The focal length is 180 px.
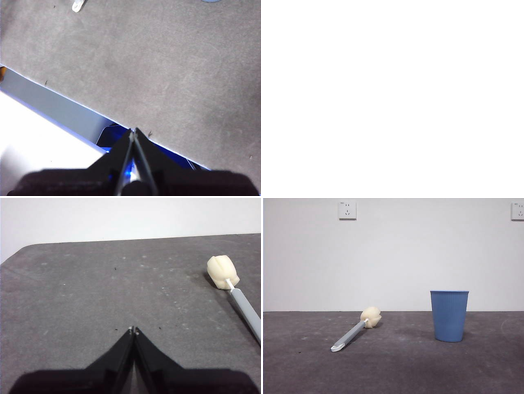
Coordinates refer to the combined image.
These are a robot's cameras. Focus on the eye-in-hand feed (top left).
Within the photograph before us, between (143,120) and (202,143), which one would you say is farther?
(143,120)

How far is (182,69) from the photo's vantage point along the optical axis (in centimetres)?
26.8

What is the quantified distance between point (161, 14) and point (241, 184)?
287 mm

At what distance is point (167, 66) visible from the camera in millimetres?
277

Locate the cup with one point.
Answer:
(212, 1)

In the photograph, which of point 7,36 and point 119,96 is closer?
point 119,96

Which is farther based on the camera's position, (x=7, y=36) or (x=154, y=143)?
(x=7, y=36)

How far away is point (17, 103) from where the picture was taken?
0.37 m

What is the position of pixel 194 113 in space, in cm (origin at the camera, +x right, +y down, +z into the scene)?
(8.3, 2.2, 25.4)

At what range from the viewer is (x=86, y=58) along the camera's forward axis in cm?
32.8

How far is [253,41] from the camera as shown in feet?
0.80

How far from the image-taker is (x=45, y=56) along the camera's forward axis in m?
0.36

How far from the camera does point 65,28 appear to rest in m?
0.35

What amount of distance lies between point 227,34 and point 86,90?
0.764ft

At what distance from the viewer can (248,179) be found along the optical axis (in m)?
0.06

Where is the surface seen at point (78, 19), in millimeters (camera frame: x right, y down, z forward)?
(-105, -147, 349)

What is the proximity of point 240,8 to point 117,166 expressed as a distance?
28.0 centimetres

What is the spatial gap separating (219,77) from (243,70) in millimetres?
30
